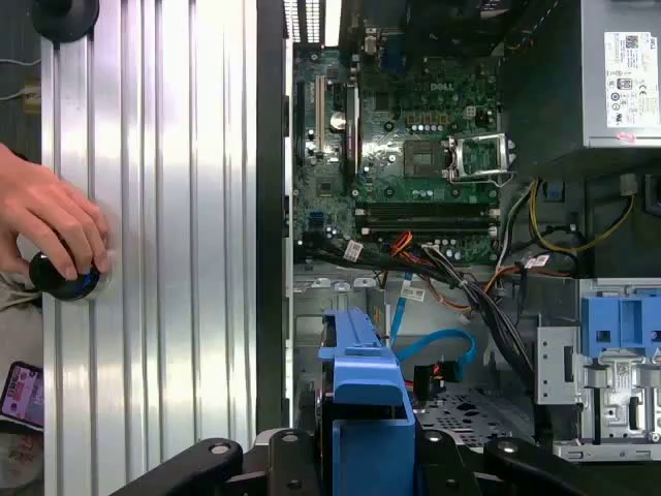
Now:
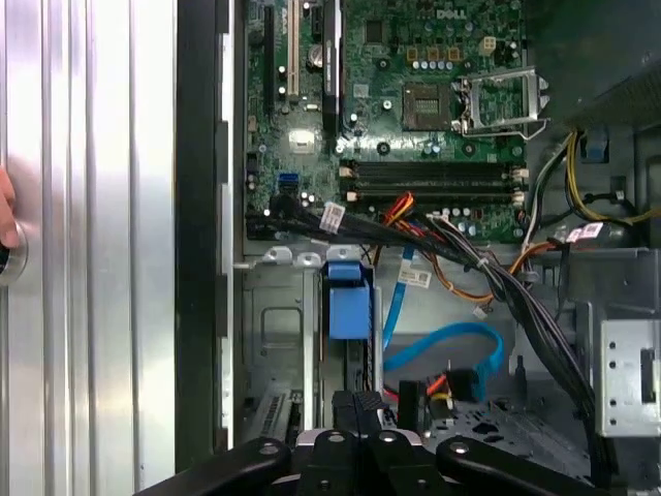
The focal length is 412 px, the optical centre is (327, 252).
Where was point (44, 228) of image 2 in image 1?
[123, 255]
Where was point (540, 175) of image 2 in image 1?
[510, 212]
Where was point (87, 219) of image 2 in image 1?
[157, 246]
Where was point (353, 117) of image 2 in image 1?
[366, 168]
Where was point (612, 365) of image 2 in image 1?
[545, 356]
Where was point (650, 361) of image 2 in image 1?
[570, 354]
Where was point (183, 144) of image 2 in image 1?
[261, 212]
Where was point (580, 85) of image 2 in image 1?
[536, 151]
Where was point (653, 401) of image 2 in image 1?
[572, 381]
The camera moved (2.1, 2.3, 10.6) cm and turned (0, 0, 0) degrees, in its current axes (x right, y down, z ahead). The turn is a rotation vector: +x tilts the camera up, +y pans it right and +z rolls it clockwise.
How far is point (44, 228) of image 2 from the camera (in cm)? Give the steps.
In image 1: (123, 255)
Lens distortion: small
Corrected for the turn = (123, 255) rotated by (0, 0, 0) degrees = (123, 255)
Shift in x = 123 - 44 = 79 px
Pixels from centre = 123 - 327 = -204 px
Depth = (focal length * move right - pixels from centre * move ahead) / shift = (412 * 2.1 - (-204) * 10.6) / 79 = (865.2 - (-2162.4)) / 79 = 3027.6 / 79 = 38.3 cm
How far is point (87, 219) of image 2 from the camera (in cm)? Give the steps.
In image 1: (157, 246)
Lens distortion: small
Corrected for the turn = (157, 246) rotated by (0, 0, 0) degrees = (157, 246)
Shift in x = 157 - 87 = 70 px
Pixels from centre = 157 - 327 = -170 px
Depth = (focal length * move right - pixels from centre * move ahead) / shift = (412 * 2.1 - (-170) * 10.6) / 70 = (865.2 - (-1802)) / 70 = 2667.2 / 70 = 38.1 cm
